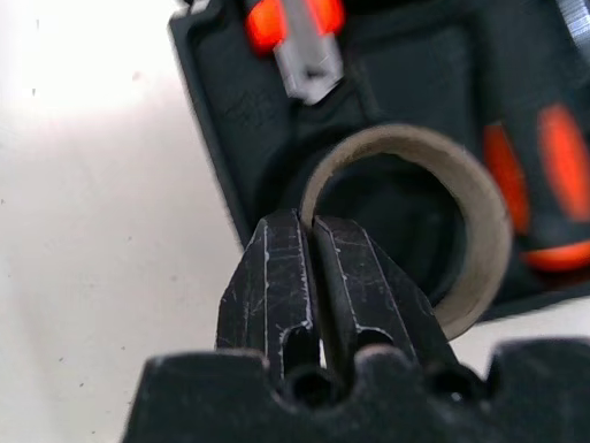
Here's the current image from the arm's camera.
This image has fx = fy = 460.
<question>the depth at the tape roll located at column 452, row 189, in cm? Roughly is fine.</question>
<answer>13cm.</answer>
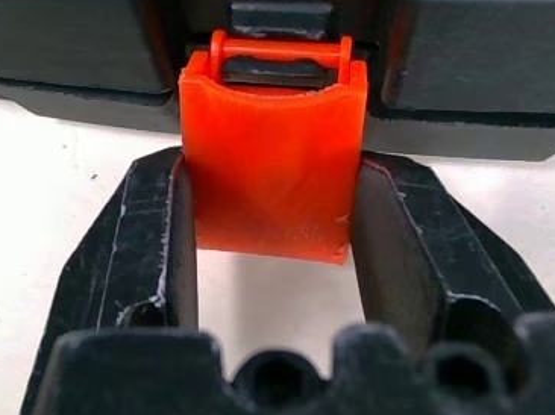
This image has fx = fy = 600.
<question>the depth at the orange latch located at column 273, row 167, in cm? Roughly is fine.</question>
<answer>10cm.</answer>
